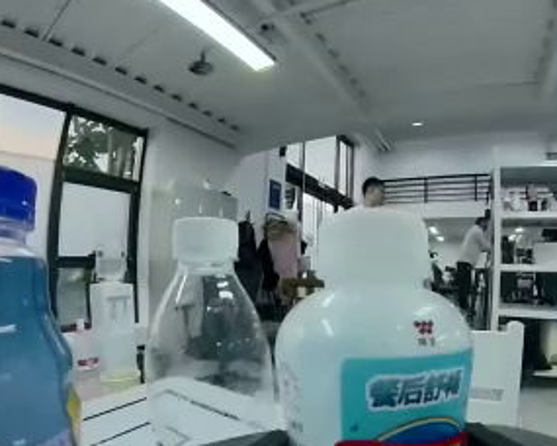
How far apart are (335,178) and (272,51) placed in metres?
4.342

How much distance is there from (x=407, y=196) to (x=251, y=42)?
5.250 meters

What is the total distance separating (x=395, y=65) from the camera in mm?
2600

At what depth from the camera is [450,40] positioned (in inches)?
82.51

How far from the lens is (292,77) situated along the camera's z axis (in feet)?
9.977

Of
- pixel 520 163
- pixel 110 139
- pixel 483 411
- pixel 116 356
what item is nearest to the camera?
pixel 483 411

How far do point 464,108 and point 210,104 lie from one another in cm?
288.3

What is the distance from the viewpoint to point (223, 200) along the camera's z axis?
3.619 m

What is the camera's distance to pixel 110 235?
327.7 cm

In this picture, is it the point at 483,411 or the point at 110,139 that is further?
the point at 110,139

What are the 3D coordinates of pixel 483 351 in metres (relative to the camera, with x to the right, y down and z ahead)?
(0.324, 0.202, 0.366)

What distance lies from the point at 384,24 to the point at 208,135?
8.773 feet

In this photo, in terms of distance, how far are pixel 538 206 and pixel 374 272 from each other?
2.625m

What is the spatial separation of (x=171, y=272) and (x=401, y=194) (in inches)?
205.34

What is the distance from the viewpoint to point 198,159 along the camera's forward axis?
4030 millimetres

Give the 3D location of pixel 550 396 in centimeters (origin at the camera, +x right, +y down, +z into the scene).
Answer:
(189.8, 121.0, 127.9)

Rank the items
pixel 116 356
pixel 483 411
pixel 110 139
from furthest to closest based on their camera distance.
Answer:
1. pixel 110 139
2. pixel 116 356
3. pixel 483 411

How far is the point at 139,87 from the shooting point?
3232 millimetres

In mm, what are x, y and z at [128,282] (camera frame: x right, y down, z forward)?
(-1733, 613, 3352)

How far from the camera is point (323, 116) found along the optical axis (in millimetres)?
3572

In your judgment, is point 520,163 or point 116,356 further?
point 116,356

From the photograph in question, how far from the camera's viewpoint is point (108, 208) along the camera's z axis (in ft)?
10.783
